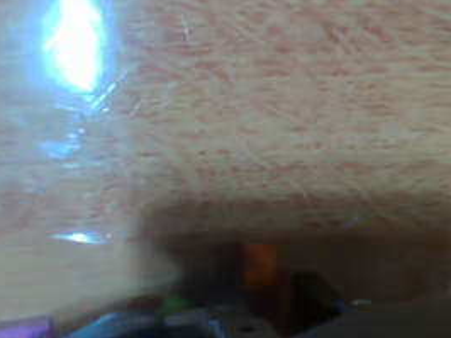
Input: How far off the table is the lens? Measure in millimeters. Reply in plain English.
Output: The lens's height over the table is 219 mm.
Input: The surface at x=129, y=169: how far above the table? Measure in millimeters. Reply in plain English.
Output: Relative to the table, the height of the surface at x=129, y=169 is 0 mm.
